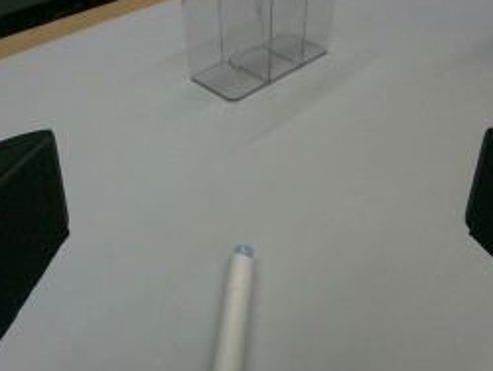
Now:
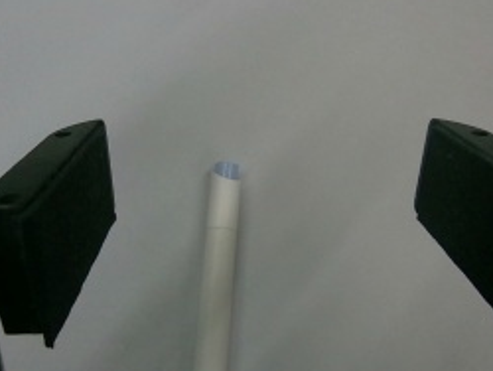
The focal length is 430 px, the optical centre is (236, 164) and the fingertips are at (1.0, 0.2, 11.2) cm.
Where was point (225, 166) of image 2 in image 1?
[243, 247]
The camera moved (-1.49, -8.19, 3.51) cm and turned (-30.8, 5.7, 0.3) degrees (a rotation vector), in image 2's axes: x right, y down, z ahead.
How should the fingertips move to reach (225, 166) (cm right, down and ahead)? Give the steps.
Match in image 1: (243, 247)
Lens distortion: small
Without the rotation = (243, 247) rotated by (30.8, -5.7, -0.3) degrees = (198, 8)
Disparity in y = 8 - 166 = -158 px
Pixels from centre = 8 - 164 = -156 px
Depth = (focal length * move down - pixels from centre * move ahead) / disparity = (430 * (-8.19) - (-156) * 3.51) / (-158) = (-3521.7 - (-547.56)) / (-158) = -2974.14 / (-158) = 18.8 cm
Right of the camera = (x - centre x) * depth / focal length = (225 - 236) * 18.8 / 430 = -0.5 cm
Down from the camera = (y - centre y) * depth / focal length = (166 - 164) * 18.8 / 430 = 0.1 cm
Offset = (right, down, depth) - fingertips = (-0.5, 0.1, 18.8) - (1.0, 0.2, 11.2) = (-1.5, -0.1, 7.6) cm
Would the fingertips close on that exact spot? no
